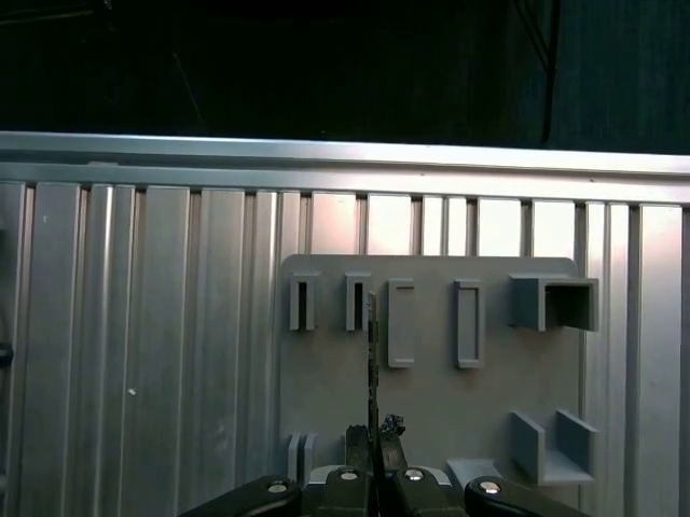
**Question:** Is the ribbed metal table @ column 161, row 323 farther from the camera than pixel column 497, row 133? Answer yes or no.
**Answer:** no

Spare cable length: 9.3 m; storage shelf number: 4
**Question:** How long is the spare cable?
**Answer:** The spare cable is 9.3 m long.

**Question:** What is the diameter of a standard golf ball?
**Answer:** About 43 mm

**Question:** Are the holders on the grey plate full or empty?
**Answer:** They look empty.

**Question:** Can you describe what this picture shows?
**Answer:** A robot gripper's dark fingers point toward a grey plate with several raised holders, which rests on a ribbed metal surface with a dark area beyond it.

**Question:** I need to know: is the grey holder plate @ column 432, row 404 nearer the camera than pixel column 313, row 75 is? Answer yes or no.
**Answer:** yes

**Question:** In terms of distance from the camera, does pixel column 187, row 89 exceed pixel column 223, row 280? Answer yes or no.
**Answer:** yes

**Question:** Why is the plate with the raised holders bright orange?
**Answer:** The plate isn't orange; it is grey.

